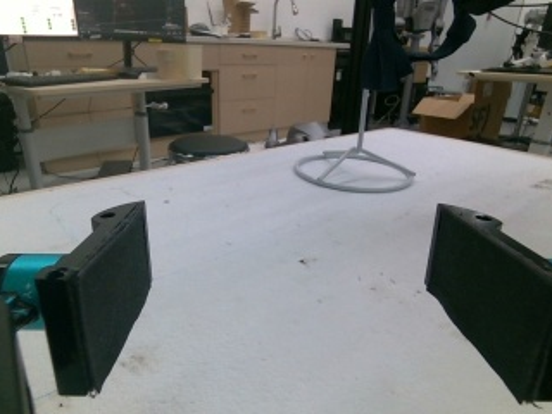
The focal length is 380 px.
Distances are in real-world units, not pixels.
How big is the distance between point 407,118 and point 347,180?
11.393 feet

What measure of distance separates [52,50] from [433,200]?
7.904ft

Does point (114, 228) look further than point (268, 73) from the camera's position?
No

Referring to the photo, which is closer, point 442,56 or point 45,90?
point 442,56

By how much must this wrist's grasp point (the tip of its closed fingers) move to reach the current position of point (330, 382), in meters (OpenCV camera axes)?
(0.022, 0.070, 0.053)

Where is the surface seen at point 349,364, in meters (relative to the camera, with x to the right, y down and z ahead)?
(0.034, 0.073, 0.176)

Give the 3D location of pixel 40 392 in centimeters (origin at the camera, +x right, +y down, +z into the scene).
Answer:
(-9.8, 7.7, 14.8)

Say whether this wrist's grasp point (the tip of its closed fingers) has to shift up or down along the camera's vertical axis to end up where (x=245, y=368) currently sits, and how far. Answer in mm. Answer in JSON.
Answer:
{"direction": "down", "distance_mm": 66}

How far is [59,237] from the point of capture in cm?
27.2

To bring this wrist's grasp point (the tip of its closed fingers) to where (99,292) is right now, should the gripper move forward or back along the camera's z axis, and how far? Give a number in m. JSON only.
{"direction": "back", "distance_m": 0.041}

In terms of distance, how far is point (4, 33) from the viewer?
1314 mm

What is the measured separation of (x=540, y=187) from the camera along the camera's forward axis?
43.6 centimetres

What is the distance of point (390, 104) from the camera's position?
366.1 centimetres

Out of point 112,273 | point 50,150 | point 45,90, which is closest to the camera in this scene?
point 112,273

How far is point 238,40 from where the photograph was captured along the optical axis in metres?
2.82

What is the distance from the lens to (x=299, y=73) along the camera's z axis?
3312 mm

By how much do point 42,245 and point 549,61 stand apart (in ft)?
8.76

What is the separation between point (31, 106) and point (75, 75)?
95.1cm

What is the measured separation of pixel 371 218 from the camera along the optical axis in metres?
0.33

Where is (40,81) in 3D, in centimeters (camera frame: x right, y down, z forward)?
(-82.0, -43.6, 124.6)

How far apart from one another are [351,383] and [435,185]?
0.31m

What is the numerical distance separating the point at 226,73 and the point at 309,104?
3.030 ft

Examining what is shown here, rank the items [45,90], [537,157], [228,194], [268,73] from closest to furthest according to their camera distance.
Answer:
1. [228,194]
2. [537,157]
3. [45,90]
4. [268,73]

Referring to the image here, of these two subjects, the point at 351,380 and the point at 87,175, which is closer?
the point at 351,380

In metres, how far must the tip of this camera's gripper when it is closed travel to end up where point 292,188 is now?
0.28

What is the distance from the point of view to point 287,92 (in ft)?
10.84

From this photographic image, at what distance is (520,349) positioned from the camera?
71 mm
